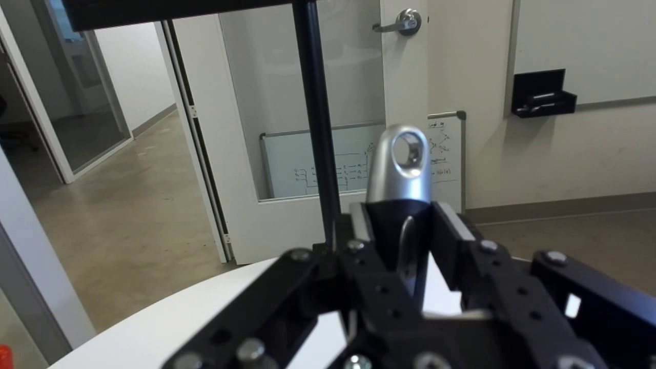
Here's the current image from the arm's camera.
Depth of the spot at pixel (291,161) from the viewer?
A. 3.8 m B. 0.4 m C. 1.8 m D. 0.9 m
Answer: C
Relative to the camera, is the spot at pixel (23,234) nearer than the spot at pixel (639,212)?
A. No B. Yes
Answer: B
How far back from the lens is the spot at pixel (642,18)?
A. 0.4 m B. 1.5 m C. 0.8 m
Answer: B
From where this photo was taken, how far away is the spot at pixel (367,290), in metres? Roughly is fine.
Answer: 0.1 m
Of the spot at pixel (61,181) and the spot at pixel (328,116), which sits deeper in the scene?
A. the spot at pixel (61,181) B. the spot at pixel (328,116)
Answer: A
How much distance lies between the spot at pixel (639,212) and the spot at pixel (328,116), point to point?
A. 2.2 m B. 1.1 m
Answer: A
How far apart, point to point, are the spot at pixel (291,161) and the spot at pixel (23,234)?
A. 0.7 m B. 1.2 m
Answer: B
